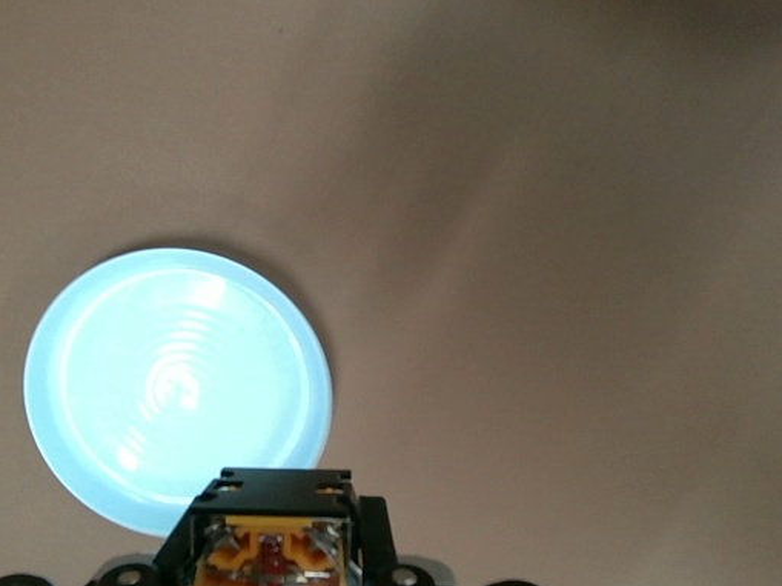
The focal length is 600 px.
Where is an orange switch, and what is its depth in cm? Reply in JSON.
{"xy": [271, 566], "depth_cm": 12.4}
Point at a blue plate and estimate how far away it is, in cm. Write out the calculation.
Pixel: (180, 388)
Edge pixels: (36, 445), (304, 319)
Apparent span = sqrt((304 - 36)^2 + (445 - 319)^2) = 296 px
Real span ≈ 18.5 cm
Distance from the camera = focal length * real span / apparent span = 600 * 18.5 / 296 = 37.5 cm
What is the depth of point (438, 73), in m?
0.339
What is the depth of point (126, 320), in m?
0.360
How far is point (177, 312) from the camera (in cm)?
36.0
